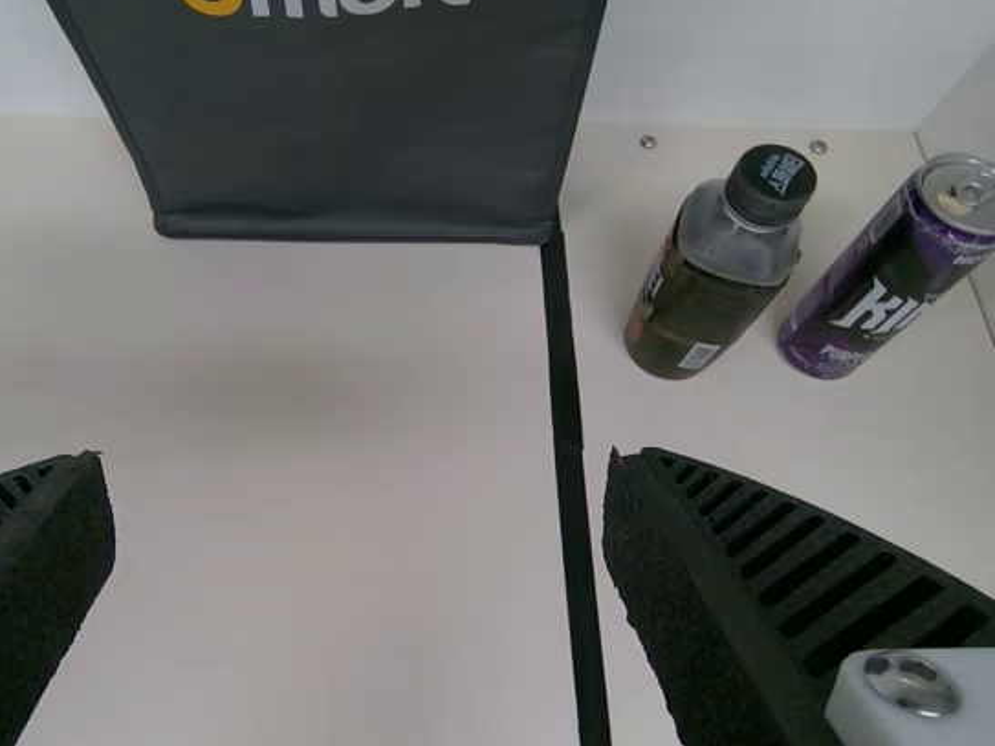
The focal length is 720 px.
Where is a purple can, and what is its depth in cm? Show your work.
Location: (904, 261)
Edge pixels: (860, 231), (931, 302)
Span in the image = sqrt((931 - 860)^2 + (302 - 231)^2) = 100 px
Real span ≈ 5.6 cm
Distance from the camera = focal length * real span / span in the image = 720 * 5.6 / 100 = 40.3 cm
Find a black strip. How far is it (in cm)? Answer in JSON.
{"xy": [572, 482], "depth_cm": 46.2}
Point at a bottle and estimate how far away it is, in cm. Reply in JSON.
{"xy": [715, 268], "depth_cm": 38.7}
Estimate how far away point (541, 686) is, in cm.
41.1
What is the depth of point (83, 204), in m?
0.554
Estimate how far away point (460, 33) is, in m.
0.392
